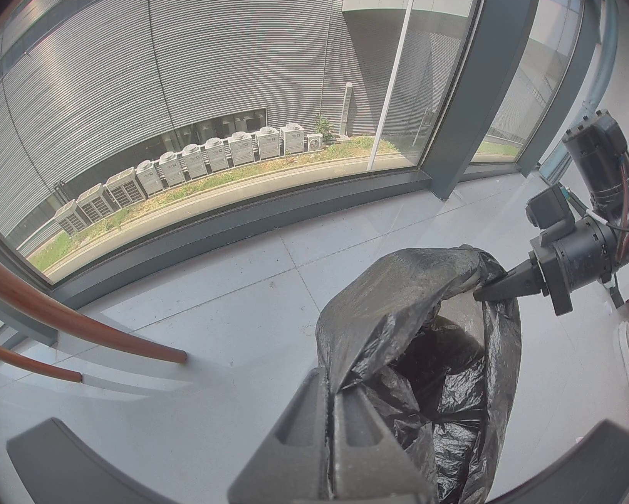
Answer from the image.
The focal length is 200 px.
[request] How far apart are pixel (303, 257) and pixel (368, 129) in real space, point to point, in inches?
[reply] Just about 16.7 inches.
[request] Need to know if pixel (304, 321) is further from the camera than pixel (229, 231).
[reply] No
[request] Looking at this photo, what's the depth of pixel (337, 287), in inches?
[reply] Depth: 18.6 inches.
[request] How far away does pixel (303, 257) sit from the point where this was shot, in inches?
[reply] It's roughly 20.1 inches from the lens.
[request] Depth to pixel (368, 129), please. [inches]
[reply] Depth: 21.2 inches.
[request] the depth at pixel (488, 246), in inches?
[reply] About 23.5 inches.
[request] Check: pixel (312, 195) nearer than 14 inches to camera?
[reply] No
